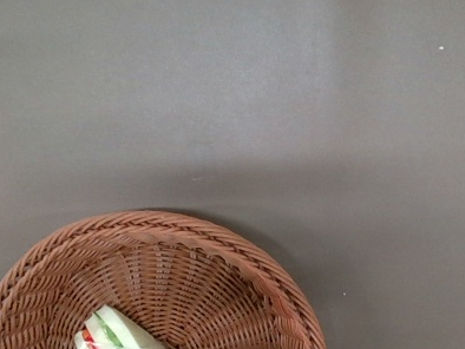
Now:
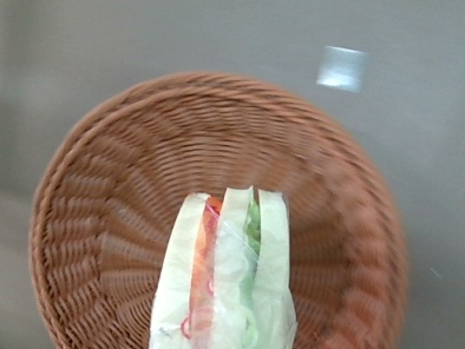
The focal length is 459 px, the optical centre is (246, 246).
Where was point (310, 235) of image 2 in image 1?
[230, 303]
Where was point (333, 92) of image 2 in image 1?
[200, 181]
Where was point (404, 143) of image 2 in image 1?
[275, 201]
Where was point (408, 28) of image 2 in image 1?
[240, 110]
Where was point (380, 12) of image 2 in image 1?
[212, 105]
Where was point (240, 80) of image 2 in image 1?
[116, 217]
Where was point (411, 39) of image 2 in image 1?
[246, 118]
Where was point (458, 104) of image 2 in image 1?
[305, 155]
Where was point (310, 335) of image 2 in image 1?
out of view
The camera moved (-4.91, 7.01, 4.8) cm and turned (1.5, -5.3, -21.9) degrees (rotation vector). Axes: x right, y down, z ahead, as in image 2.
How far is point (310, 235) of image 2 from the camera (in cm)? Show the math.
Match in image 1: (230, 303)
Lens distortion: small
Corrected for the turn = (230, 303) rotated by (-1.5, 5.3, 21.9) degrees = (249, 313)
Shift in y = 313 − 235 = 78 px
Pixels from centre = 313 − 246 = 67 px
Depth = (focal length × move down − pixels from centre × move ahead) ÷ shift = (459 × 7.01 − 67 × 4.8) ÷ 78 = (3217.59 − 321.6) ÷ 78 = 2895.99 ÷ 78 = 37.1 cm
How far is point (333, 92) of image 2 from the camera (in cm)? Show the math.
Match in image 1: (200, 181)
Lens distortion: small
Corrected for the turn = (200, 181) rotated by (-1.5, 5.3, 21.9) degrees = (267, 189)
Shift in y = 189 − 92 = 97 px
Pixels from centre = 189 − 246 = -57 px
Depth = (focal length × move down − pixels from centre × move ahead) ÷ shift = (459 × 7.01 − (-57) × 4.8) ÷ 97 = (3217.59 − (-273.6)) ÷ 97 = 3491.19 ÷ 97 = 36.0 cm
